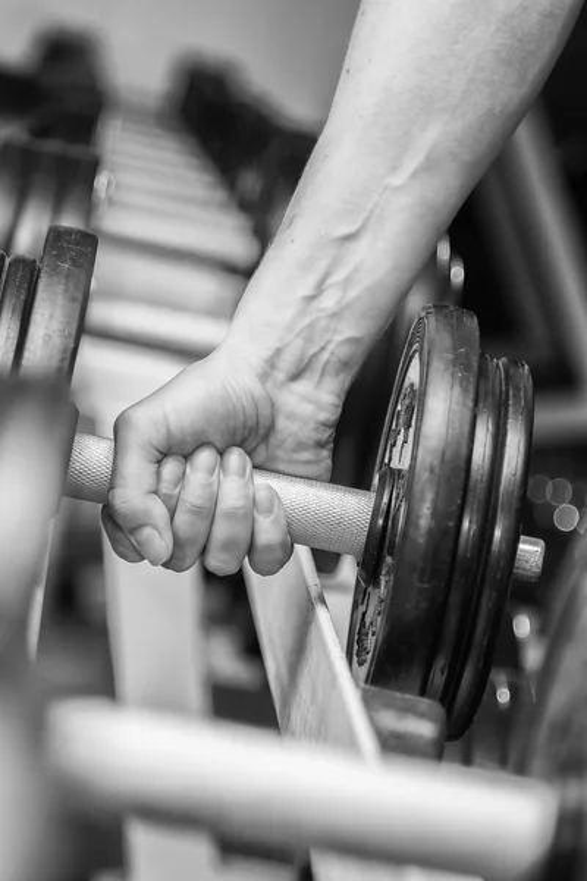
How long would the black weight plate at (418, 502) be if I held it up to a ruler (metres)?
0.180m
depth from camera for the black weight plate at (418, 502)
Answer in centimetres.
77.2cm
